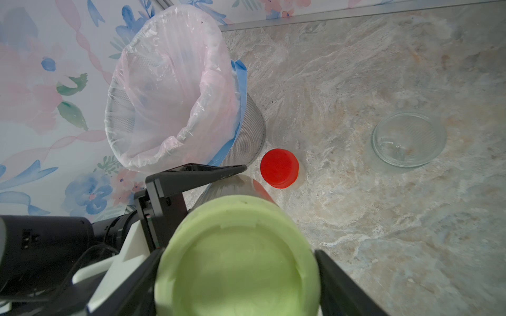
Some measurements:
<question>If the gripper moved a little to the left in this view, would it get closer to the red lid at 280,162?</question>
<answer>no</answer>
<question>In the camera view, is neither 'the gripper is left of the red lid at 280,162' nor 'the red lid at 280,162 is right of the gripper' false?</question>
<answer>yes</answer>
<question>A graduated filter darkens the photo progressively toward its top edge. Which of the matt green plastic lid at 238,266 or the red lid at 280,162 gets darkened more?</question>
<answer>the red lid</answer>
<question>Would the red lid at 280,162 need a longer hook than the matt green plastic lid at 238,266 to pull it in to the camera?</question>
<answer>yes</answer>
